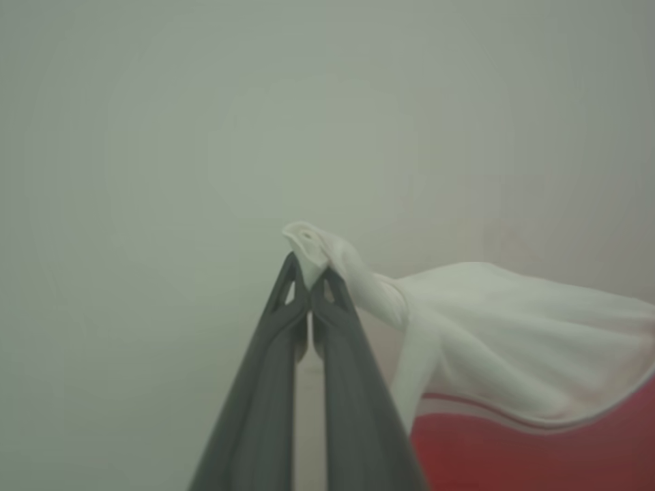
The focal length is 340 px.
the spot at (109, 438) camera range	25.2 cm
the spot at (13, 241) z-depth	21.3 cm
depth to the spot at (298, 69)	25.0 cm
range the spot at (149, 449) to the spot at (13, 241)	17.9 cm
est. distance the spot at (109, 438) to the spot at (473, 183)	32.4 cm
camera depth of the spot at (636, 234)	22.6 cm
